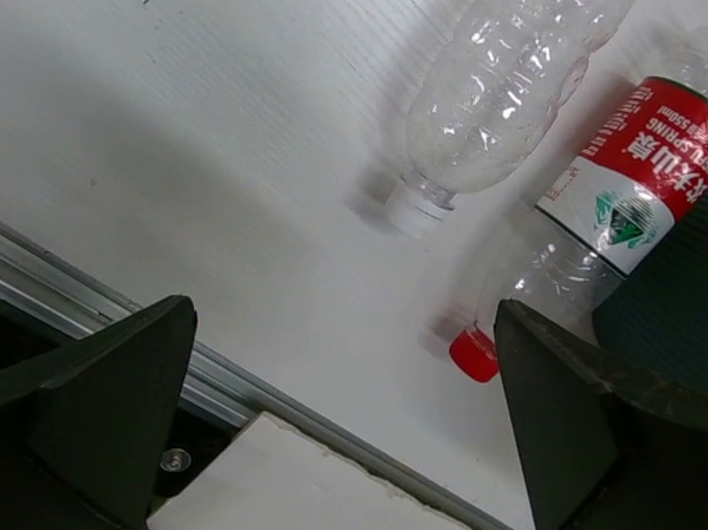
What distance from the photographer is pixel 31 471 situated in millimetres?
81

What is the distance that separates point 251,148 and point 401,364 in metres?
0.174

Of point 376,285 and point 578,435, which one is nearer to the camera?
point 578,435

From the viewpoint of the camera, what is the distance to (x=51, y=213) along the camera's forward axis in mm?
277

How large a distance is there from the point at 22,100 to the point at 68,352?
202 mm

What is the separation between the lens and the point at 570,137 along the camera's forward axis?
31.1cm

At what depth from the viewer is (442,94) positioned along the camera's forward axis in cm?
26.8

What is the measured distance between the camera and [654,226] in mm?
276

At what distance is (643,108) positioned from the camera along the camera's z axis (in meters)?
0.271

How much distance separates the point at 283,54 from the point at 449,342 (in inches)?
8.25

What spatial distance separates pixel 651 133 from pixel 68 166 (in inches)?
11.44

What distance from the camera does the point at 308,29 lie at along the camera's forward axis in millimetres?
259

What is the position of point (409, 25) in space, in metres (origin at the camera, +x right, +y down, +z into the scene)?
(0.028, -0.120, 0.267)

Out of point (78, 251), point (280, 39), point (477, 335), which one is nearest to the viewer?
point (280, 39)

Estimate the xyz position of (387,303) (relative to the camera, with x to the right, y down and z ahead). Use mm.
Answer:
(21, 24, 341)

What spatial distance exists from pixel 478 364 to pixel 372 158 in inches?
5.30

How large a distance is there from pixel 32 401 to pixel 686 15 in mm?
348

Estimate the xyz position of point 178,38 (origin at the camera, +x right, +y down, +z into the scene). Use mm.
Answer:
(-82, -106, 251)

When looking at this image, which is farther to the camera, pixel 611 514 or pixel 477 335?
pixel 477 335

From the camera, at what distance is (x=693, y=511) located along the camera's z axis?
6.1cm

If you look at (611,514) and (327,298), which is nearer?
(611,514)

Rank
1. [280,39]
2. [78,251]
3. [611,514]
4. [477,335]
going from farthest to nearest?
[477,335]
[78,251]
[280,39]
[611,514]

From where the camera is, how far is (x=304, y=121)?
279 mm
